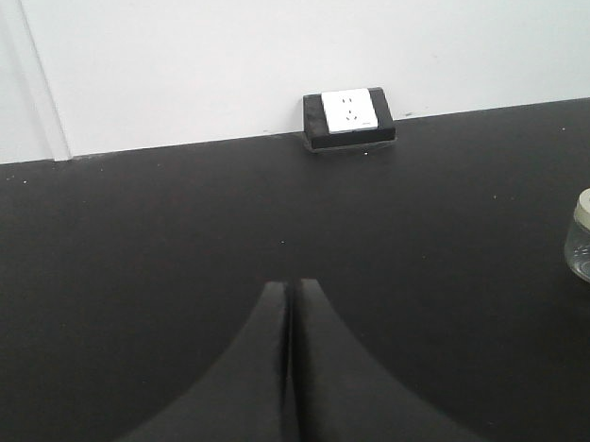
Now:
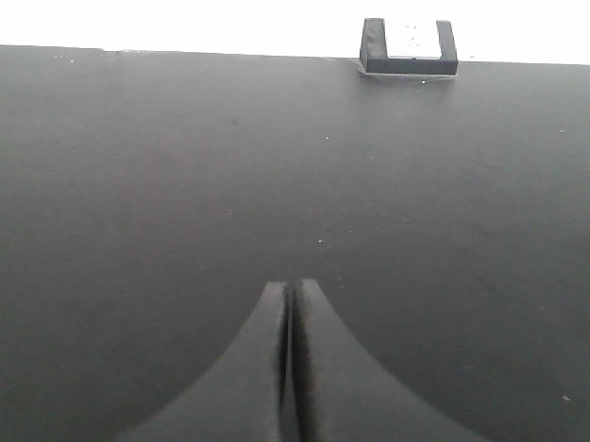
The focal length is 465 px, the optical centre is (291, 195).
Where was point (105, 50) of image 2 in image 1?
[56, 160]
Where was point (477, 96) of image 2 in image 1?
[416, 164]
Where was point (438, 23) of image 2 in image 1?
[371, 91]
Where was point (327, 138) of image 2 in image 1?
[282, 240]
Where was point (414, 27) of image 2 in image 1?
[350, 100]
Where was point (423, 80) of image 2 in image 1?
[365, 151]
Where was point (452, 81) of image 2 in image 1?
[392, 148]
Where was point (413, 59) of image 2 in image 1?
[353, 131]
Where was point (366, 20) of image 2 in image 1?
[305, 98]
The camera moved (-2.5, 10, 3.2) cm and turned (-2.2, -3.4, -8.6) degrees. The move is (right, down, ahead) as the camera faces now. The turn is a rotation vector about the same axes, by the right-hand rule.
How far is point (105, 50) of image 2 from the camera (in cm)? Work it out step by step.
In image 1: (56, 160)
Lens distortion: small
Corrected for the turn = (56, 160) rotated by (2.2, 3.4, 8.6) degrees = (97, 111)
Disparity in y = 111 - 50 = 61 px
Pixels from centre = 111 - 195 = -84 px
Depth = (focal length * move down - pixels from centre * move ahead) / disparity = (465 * 10 - (-84) * 3.2) / 61 = (4650 - (-268.8)) / 61 = 4918.8 / 61 = 80.6 cm
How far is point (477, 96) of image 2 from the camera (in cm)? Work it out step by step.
In image 1: (416, 164)
Lens distortion: small
Corrected for the turn = (416, 164) rotated by (2.2, 3.4, 8.6) degrees = (451, 167)
Disparity in y = 167 - 96 = 71 px
Pixels from centre = 167 - 195 = -28 px
Depth = (focal length * move down - pixels from centre * move ahead) / disparity = (465 * 10 - (-28) * 3.2) / 71 = (4650 - (-89.6)) / 71 = 4739.6 / 71 = 66.8 cm
